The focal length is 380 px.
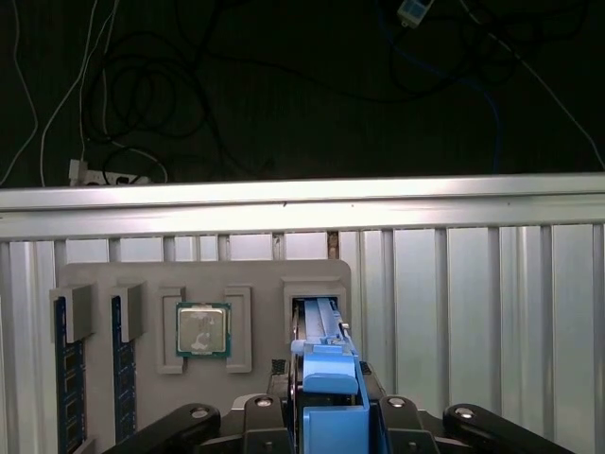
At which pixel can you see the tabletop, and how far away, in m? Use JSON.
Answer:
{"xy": [492, 313], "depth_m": 0.279}

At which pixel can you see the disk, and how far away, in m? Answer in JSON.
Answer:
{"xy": [325, 374], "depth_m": 0.122}

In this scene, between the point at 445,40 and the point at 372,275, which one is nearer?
the point at 372,275

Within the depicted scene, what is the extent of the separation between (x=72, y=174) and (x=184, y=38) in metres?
0.518

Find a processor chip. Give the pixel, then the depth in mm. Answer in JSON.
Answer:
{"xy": [202, 331], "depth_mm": 253}

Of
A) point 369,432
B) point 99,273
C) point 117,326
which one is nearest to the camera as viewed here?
point 369,432

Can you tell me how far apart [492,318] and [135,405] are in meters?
0.268

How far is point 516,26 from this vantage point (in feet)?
3.665

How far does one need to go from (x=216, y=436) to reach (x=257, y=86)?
1.121m

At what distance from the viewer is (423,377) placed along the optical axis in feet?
0.916

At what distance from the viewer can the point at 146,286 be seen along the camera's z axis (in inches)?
10.32

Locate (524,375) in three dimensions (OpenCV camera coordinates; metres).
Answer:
(0.168, 0.109, 0.281)

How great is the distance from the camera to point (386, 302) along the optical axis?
0.910ft

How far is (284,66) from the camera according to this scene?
3.629 feet

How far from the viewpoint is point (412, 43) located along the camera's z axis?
1.115 m

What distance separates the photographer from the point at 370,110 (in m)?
1.118

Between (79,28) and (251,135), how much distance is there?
1.973ft

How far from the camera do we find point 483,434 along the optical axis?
10.0 cm

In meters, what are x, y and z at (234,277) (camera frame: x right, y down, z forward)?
(-0.047, 0.032, 0.264)

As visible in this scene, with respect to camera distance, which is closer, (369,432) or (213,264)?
(369,432)
